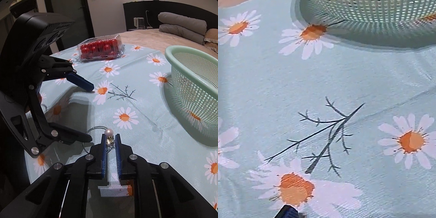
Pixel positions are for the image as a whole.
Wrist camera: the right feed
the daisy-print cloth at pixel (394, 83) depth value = 0.156 m
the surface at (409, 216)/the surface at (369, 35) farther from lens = The surface at (369, 35)
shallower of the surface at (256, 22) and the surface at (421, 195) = The surface at (421, 195)
